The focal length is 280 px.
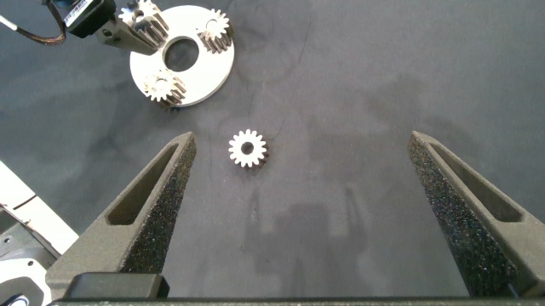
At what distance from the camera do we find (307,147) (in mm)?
320

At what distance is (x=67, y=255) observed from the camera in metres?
0.069

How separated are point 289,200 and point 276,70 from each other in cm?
15.8

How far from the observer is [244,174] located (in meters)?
0.324

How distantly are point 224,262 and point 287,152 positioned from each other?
14.3cm

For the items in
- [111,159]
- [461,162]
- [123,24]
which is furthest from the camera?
[111,159]

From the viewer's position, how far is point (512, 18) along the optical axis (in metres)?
0.319

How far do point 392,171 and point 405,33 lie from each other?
168mm

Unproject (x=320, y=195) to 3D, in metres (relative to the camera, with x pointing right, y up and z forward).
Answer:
(0.050, -0.047, 0.310)

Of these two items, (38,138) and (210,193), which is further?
(38,138)

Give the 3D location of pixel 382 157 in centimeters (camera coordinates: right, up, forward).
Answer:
(11.9, -0.5, 30.9)

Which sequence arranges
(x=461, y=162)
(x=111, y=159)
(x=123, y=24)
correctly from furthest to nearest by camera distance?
(x=111, y=159) → (x=123, y=24) → (x=461, y=162)

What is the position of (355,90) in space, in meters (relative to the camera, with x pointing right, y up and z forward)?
(0.093, 0.074, 0.325)

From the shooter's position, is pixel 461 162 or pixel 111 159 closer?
pixel 461 162

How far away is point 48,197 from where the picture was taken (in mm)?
348

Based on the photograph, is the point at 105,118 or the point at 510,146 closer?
the point at 510,146

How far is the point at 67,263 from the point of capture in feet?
0.220

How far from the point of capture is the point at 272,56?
34.5 centimetres

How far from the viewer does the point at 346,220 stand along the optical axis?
0.302 meters

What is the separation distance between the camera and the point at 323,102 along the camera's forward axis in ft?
1.074

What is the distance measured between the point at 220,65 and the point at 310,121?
0.431 feet

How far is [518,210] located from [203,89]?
1.055 feet

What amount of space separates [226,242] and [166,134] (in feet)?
0.495
